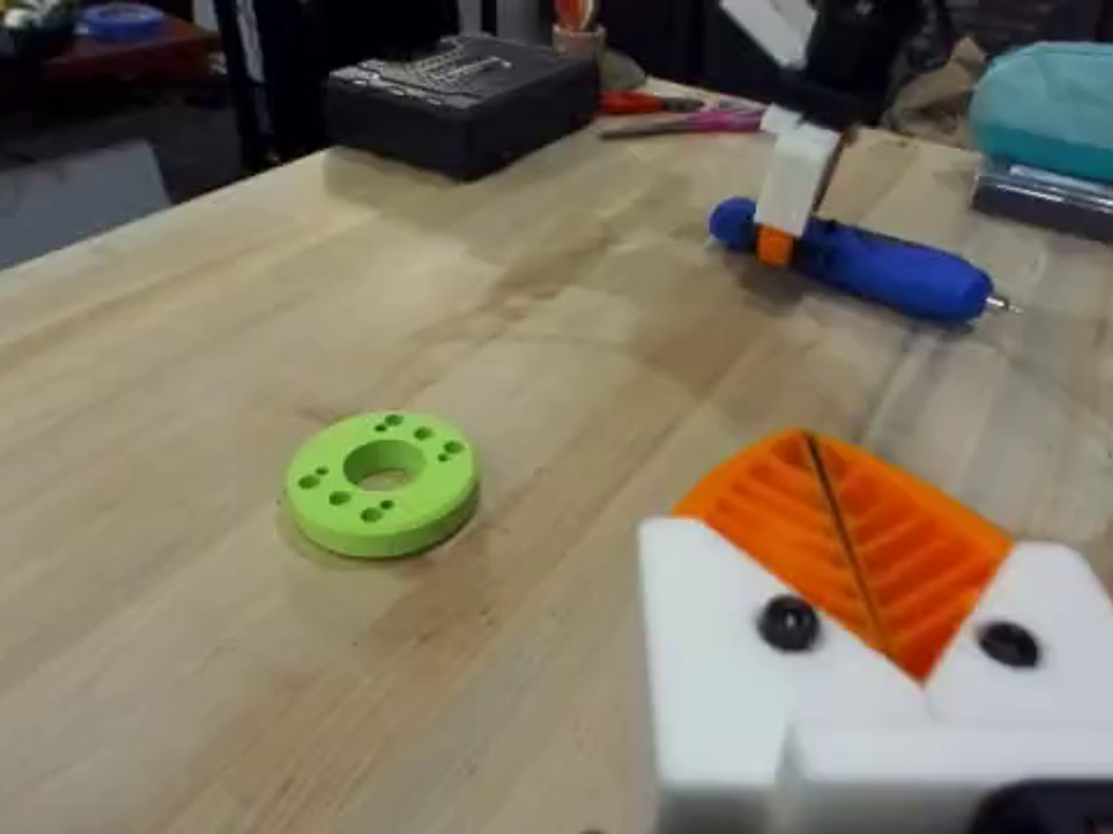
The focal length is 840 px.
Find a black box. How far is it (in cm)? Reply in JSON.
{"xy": [455, 112], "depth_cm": 70.1}
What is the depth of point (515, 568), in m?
0.384
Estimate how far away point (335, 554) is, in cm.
38.4
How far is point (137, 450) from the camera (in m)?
0.433
